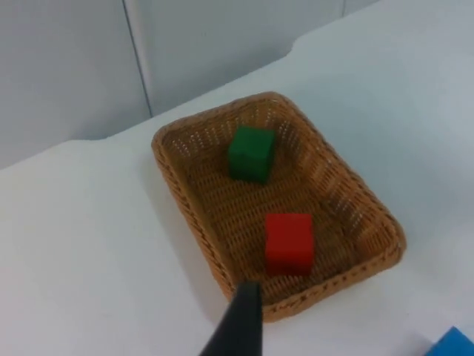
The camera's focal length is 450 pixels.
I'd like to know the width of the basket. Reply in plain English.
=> Width-wise, the basket comes in at 194 millimetres.
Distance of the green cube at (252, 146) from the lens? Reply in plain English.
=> The green cube at (252, 146) has a depth from the camera of 551 millimetres.
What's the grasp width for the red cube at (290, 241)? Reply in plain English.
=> The estimated width of the red cube at (290, 241) is 48 millimetres.
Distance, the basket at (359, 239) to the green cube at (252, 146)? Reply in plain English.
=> distance from the basket at (359, 239) to the green cube at (252, 146) is roughly 165 millimetres
